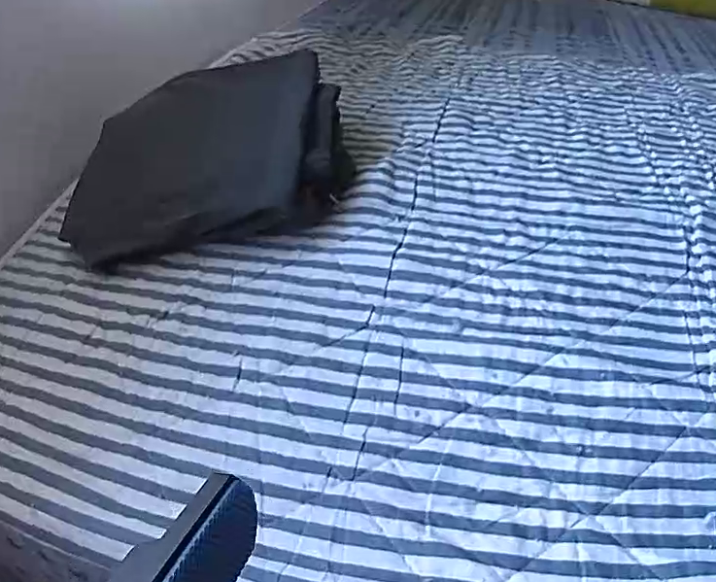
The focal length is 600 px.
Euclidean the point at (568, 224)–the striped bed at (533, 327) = 6.5 inches
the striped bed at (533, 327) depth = 19.0 inches
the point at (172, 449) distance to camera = 16.3 inches
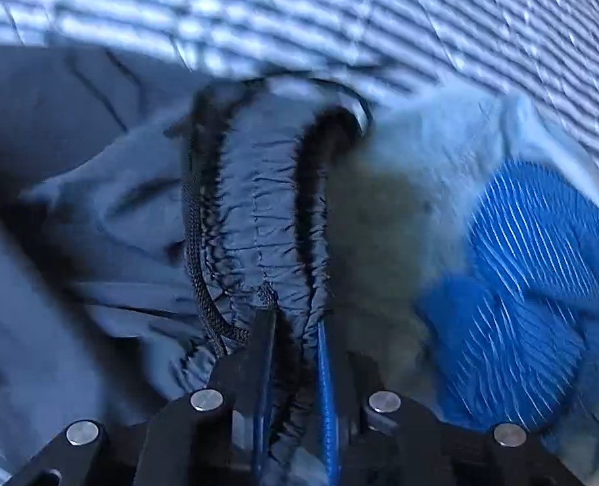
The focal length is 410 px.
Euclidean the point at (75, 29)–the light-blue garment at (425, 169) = 10.2 inches
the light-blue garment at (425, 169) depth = 9.9 inches
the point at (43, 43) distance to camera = 8.6 inches
